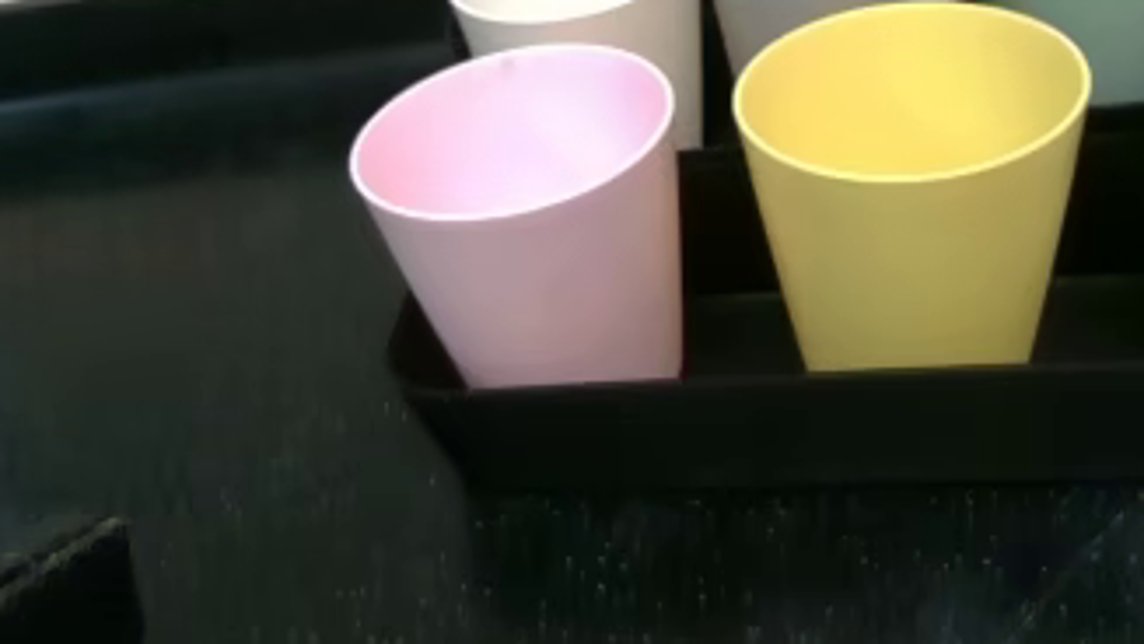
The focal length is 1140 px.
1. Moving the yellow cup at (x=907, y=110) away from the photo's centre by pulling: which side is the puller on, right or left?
right
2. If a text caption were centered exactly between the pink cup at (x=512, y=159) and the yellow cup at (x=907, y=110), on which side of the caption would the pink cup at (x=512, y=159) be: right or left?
left
